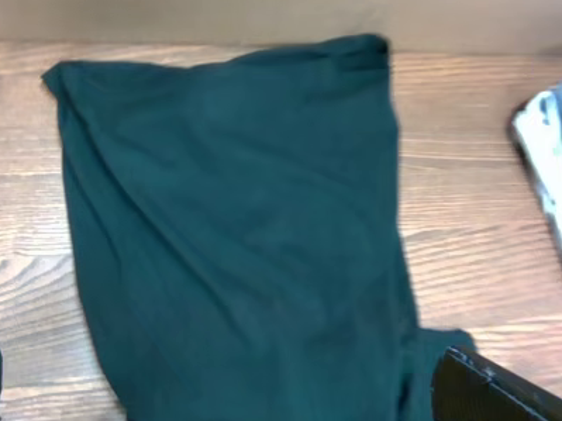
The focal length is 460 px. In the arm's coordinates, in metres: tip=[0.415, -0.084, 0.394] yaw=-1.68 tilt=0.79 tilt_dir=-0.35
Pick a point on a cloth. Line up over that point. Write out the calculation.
Cloth: at (266, 352)
Where the gripper would land: (127, 347)
Offset right in the picture ~ 0.145 m
Offset up in the picture ~ -0.004 m
Picture right, in the arm's axes = (cos(yaw), sin(yaw)) = (cos(-1.68), sin(-1.68)) = (-0.109, -0.994)
Picture up, in the arm's axes = (-sin(yaw), cos(yaw)) = (0.994, -0.109)
Move = offset right * picture right + offset up * picture up = 0.145 * (-0.109, -0.994) + (-0.004) * (0.994, -0.109) = (-0.020, -0.144) m
New position = tip + move = (0.415, -0.084) + (-0.020, -0.144) = (0.395, -0.228) m
Distance to move = sqrt((-0.020)**2 + (-0.144)**2) = 0.145 m
Lined up already (within 0.02 m)? 0.145 >= 0.02, so no
